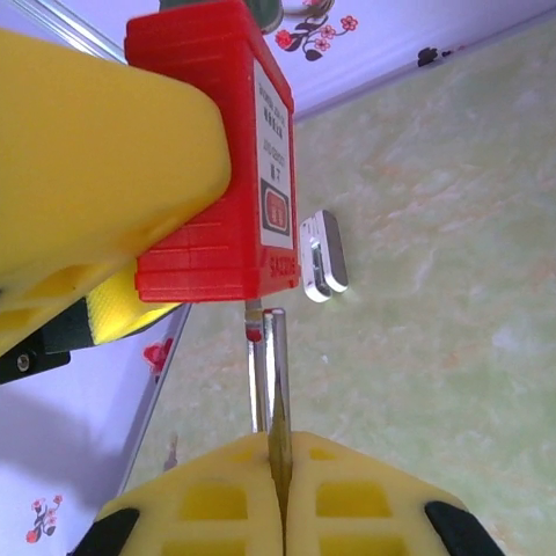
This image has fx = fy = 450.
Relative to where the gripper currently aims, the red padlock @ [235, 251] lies 0.7 centimetres left and 4.8 centimetres up.
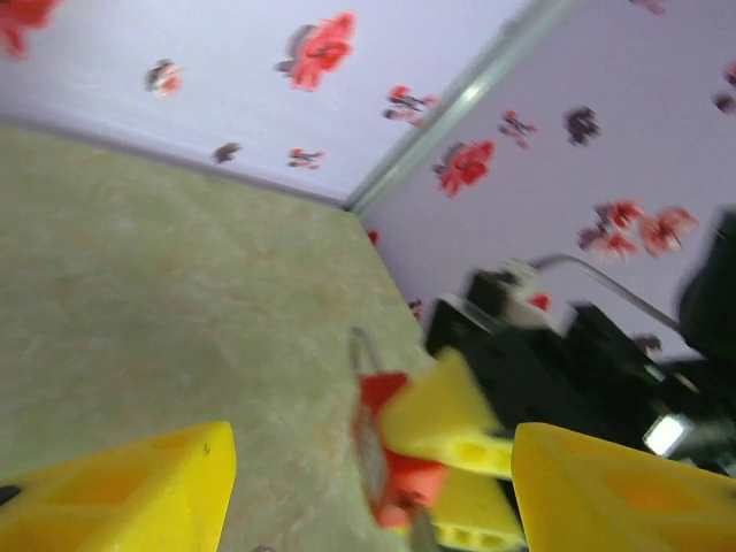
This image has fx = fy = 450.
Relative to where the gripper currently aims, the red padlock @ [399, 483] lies 0.9 centimetres right and 6.3 centimetres down.
